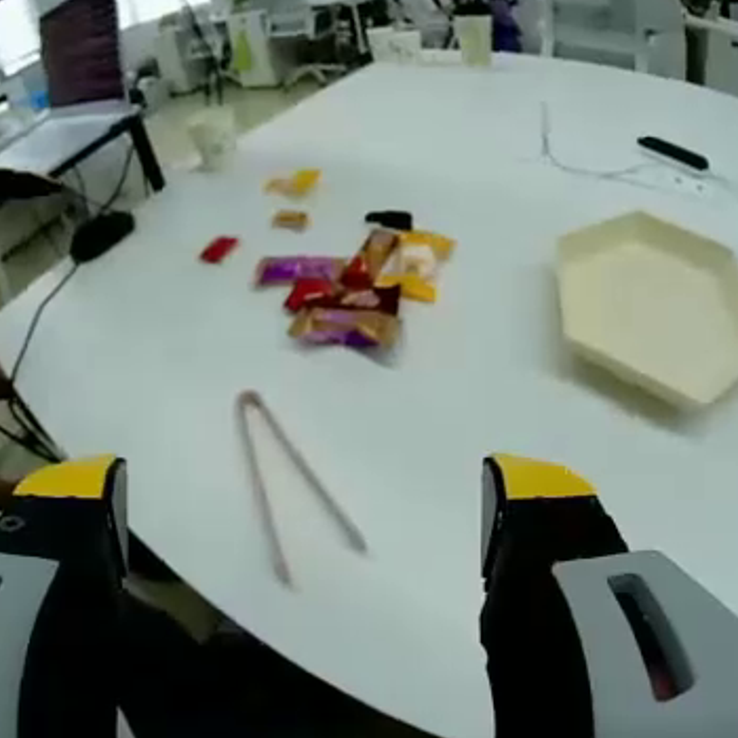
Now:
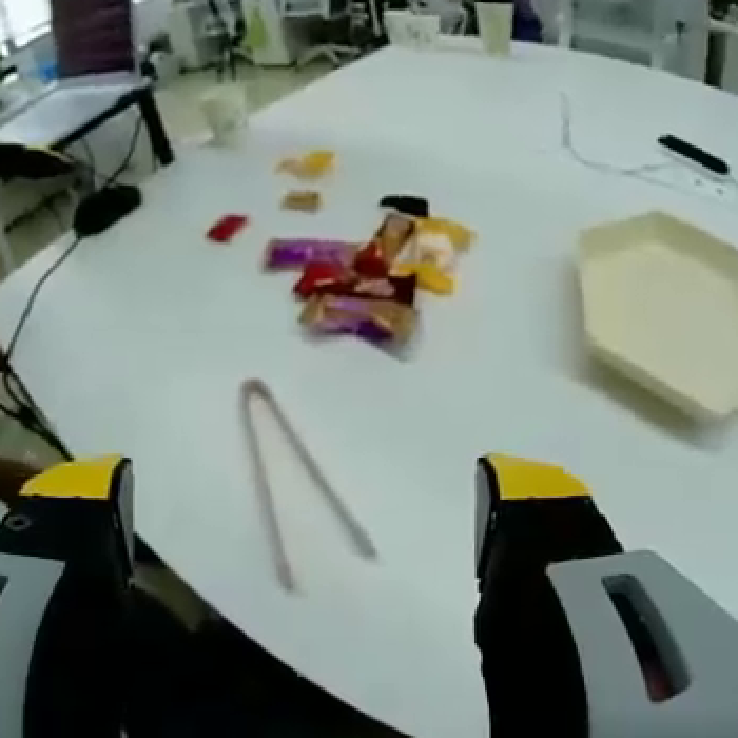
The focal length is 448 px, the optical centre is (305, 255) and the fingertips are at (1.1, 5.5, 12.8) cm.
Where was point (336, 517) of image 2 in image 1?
[331, 517]
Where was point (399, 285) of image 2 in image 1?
[384, 296]
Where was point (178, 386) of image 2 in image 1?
[175, 401]
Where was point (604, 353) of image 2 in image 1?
[586, 351]
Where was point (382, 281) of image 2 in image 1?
[368, 292]
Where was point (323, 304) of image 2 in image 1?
[312, 317]
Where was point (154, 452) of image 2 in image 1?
[153, 466]
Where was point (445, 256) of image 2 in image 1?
[427, 265]
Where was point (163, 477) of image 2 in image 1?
[162, 489]
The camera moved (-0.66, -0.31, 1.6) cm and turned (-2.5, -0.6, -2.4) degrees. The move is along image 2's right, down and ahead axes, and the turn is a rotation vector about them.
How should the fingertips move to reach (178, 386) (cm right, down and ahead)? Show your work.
In image 1: (175, 401)
Lens distortion: too large to triangulate
Depth by eye ≈ 31.4 cm
Right of the camera ≈ -9.5 cm
Down from the camera ≈ 9.8 cm
Offset = (right, down, depth) - fingertips = (-9.5, 9.8, 31.4) - (1.1, 5.5, 12.8) = (-10.6, 4.3, 18.6) cm
Is that point where the fingertips would close? no
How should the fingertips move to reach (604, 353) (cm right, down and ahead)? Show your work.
In image 1: (586, 351)
Lens distortion: too large to triangulate
Depth by eye ≈ 23.9 cm
Right of the camera ≈ 19.4 cm
Down from the camera ≈ 6.3 cm
Offset = (right, down, depth) - fingertips = (19.4, 6.3, 23.9) - (1.1, 5.5, 12.8) = (18.3, 0.8, 11.1) cm
Is that point where the fingertips would close? no
